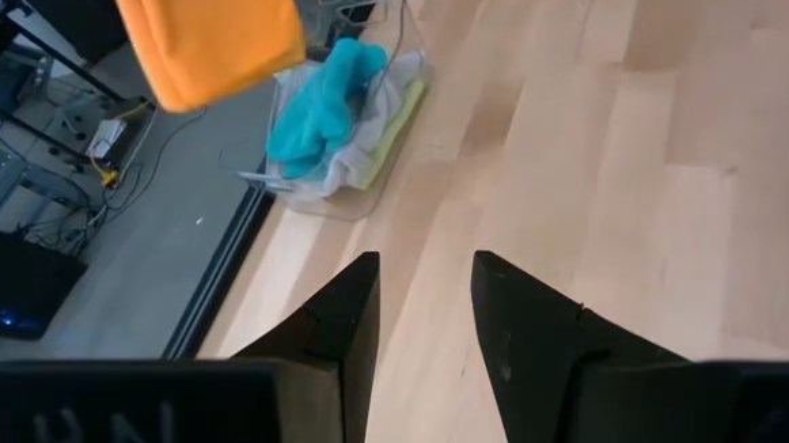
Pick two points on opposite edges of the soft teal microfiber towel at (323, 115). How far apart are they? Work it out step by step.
Real span ≈ 17.4 cm
Edges: (282, 169), (377, 46)
Apparent span = √((377 − 282)² + (169 − 46)²) = 155 px
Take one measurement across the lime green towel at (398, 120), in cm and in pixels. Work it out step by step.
Real span ≈ 15.4 cm
Edges: (361, 190), (421, 80)
Apparent span = √((421 − 361)² + (190 − 80)²) = 125 px
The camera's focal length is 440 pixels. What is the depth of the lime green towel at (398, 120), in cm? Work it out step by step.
Depth = focal length × real span ÷ apparent span = 440 × 15.4 ÷ 125 = 54.2 cm
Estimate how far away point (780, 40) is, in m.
0.363
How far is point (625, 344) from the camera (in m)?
0.063
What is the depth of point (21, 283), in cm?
235.1
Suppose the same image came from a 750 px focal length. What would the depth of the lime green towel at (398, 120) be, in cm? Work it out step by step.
Depth = focal length × real span ÷ apparent span = 750 × 15.4 ÷ 125 = 92.4 cm
